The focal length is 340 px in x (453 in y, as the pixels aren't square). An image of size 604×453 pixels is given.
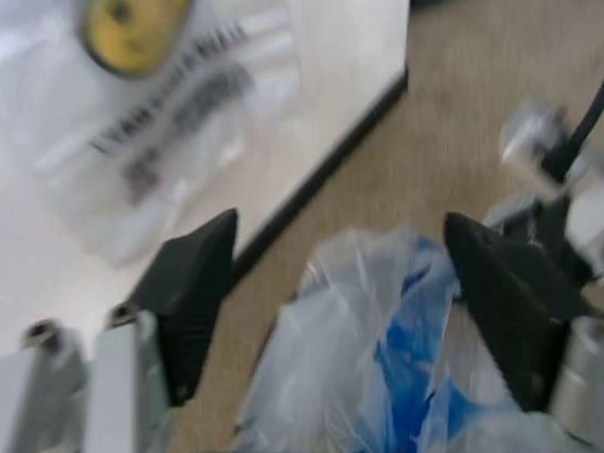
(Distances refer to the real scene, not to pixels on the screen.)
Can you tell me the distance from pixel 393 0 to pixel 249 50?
0.38 m

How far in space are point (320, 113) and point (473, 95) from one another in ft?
1.34

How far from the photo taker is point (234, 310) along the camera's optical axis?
64.6 cm

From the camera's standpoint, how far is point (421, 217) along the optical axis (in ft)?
2.21

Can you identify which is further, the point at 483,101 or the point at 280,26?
the point at 483,101

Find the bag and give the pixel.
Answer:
[378, 375]

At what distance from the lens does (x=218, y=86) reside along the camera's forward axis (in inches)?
17.31

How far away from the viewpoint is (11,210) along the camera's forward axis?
1.143 ft

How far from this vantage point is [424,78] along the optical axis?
85.0 centimetres

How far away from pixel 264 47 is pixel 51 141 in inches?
9.44

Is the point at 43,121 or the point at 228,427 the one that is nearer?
the point at 43,121

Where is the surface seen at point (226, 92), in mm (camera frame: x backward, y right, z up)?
(-448, -98, 131)

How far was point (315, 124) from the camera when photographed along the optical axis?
0.65 m

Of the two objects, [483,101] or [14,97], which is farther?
[483,101]

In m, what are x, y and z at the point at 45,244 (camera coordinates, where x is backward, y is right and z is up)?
(-0.386, -0.285, -0.015)

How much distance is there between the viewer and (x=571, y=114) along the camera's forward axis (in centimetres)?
71.8

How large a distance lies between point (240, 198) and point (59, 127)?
29.0cm

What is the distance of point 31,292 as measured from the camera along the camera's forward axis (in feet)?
1.30
